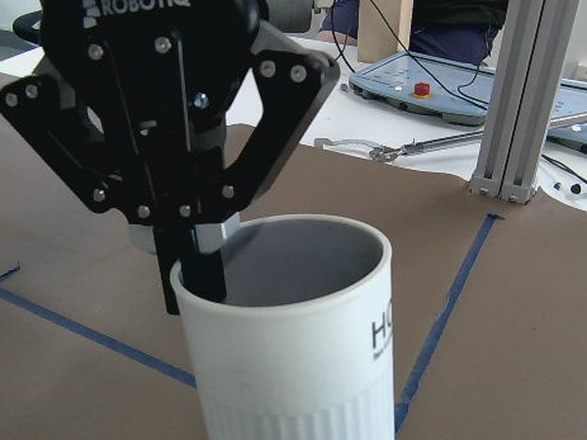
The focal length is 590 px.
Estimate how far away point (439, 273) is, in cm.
56.8
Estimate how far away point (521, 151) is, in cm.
61.7
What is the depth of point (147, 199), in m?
0.220
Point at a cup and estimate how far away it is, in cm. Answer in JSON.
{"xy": [293, 354], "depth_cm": 20.4}
